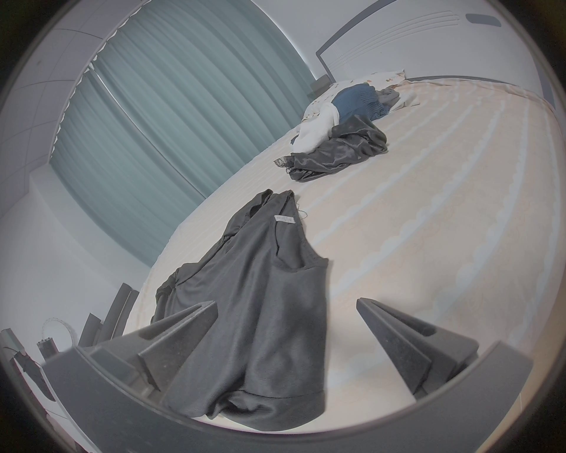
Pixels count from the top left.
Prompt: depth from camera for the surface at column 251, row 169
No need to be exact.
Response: 87cm.

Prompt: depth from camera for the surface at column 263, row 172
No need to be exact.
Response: 64cm.

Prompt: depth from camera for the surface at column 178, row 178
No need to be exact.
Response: 142cm.

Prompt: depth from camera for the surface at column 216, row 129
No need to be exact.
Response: 126cm.

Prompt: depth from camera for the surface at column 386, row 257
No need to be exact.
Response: 13cm.

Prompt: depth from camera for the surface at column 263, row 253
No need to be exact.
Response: 25cm.

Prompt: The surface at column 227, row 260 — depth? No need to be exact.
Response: 30cm.

